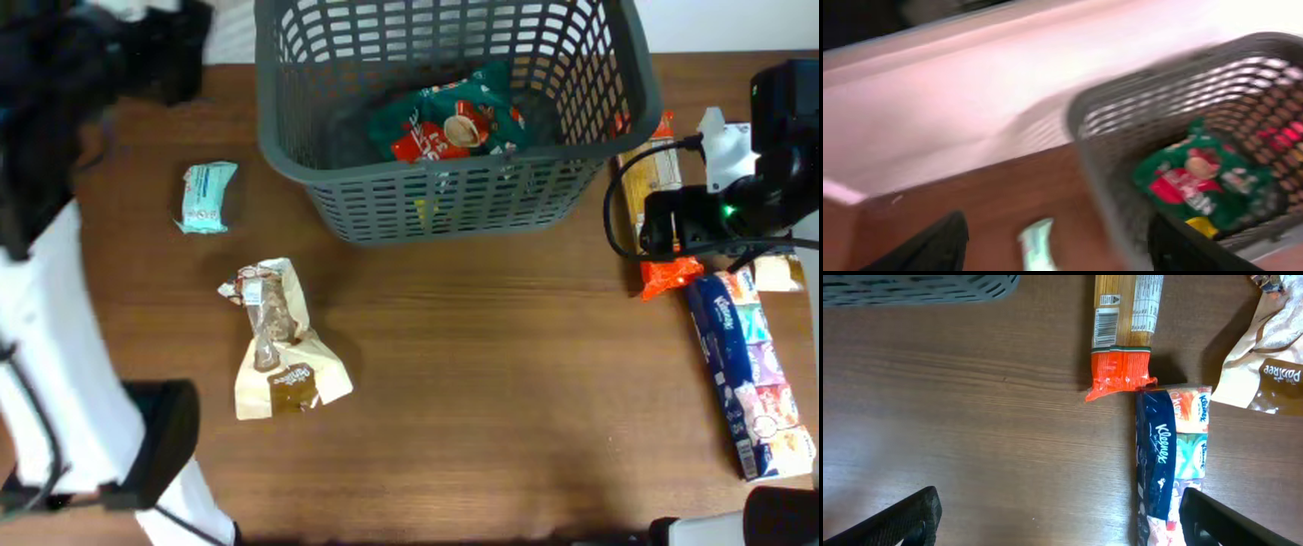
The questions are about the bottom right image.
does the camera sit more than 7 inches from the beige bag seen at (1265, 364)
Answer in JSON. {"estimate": true}
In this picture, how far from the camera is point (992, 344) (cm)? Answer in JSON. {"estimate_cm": 32.2}
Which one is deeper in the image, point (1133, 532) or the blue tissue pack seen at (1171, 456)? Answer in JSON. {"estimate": "point (1133, 532)"}
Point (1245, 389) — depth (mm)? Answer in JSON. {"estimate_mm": 287}
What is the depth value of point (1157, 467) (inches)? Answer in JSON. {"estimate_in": 11.0}
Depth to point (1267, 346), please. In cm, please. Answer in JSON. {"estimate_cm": 28.4}
